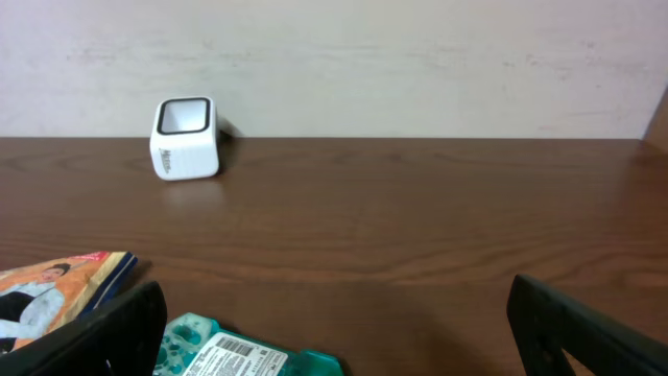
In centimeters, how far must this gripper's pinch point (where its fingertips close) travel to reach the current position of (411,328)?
20.6

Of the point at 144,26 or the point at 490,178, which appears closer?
the point at 490,178

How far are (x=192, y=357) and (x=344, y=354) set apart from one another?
10.8cm

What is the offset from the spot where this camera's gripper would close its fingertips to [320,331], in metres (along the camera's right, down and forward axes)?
(-0.008, 0.082, 0.177)

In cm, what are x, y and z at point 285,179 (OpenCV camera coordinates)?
(-6.5, -1.1, 48.4)

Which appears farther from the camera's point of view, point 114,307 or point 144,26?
point 144,26

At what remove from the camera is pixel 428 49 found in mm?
533

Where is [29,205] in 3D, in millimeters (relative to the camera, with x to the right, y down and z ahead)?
(-388, 24, 431)

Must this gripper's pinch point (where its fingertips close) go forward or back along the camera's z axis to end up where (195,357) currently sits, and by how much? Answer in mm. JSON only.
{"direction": "forward", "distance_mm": 113}

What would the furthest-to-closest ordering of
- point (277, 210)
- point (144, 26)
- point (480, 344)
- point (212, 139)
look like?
point (144, 26) > point (212, 139) > point (277, 210) > point (480, 344)

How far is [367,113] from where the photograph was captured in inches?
23.03

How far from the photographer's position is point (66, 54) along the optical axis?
548 mm

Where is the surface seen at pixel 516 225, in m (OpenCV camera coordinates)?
(0.213, 0.044, 0.387)

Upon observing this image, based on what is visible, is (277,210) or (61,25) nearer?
(277,210)

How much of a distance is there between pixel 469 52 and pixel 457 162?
0.585ft

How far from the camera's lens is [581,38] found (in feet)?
1.73

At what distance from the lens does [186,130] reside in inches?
18.42

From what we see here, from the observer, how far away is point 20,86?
57.9 centimetres

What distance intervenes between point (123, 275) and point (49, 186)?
0.946 feet

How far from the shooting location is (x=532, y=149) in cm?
56.0

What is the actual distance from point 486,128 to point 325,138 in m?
0.29

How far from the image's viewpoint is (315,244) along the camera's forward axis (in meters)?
0.36

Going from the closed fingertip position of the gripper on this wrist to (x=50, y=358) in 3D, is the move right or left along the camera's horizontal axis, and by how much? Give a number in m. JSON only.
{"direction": "left", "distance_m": 0.051}

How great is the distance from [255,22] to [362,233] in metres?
0.36

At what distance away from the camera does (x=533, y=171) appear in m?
0.50

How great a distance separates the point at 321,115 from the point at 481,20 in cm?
28.8

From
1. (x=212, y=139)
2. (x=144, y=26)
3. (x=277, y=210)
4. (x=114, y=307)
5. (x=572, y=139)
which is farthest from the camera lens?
(x=572, y=139)
